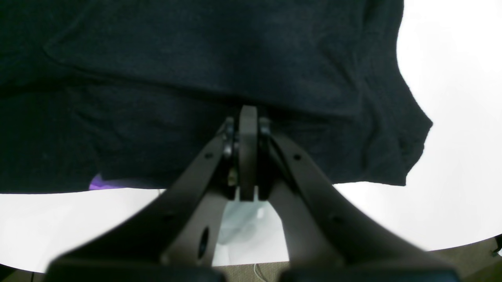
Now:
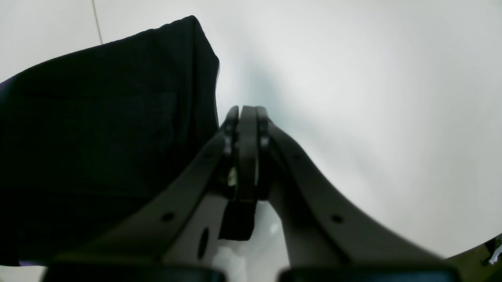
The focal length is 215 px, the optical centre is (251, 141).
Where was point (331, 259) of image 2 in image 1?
on the gripper
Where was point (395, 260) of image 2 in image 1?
on the gripper
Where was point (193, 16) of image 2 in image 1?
out of view
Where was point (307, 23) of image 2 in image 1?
out of view
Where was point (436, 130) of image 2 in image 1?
out of view
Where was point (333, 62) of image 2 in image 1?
out of view
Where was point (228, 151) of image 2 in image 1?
on the gripper
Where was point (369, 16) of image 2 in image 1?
out of view
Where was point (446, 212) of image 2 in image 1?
out of view
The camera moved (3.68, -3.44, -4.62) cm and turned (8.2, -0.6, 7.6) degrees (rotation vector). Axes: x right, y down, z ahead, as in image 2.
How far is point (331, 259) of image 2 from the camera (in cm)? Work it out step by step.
Match in image 1: it moves with the camera, so can't triangulate
Depth ~ 5.0 cm
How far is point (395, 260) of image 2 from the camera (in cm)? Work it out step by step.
Match in image 1: it moves with the camera, so can't triangulate
Depth ~ 4.5 cm
